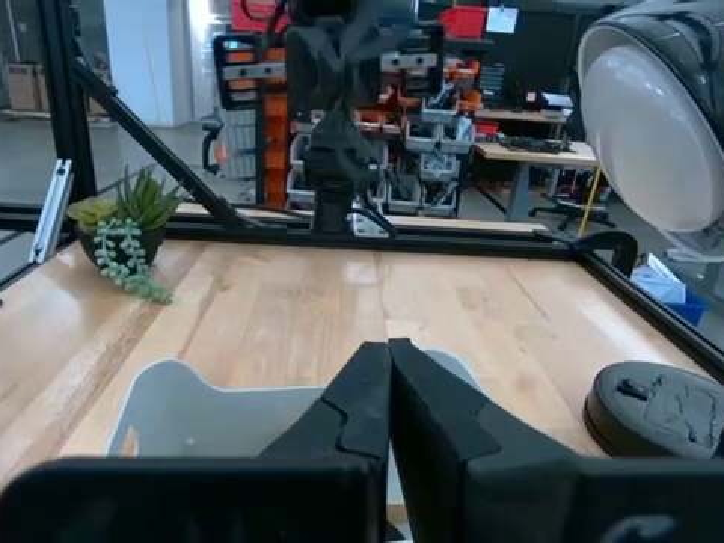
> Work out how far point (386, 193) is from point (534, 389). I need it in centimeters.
196.4 cm
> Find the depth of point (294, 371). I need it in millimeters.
423 mm
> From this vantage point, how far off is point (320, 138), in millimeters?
656 mm
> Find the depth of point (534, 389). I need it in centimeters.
43.1 cm
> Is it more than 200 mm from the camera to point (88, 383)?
yes
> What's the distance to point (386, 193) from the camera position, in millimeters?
2337 mm
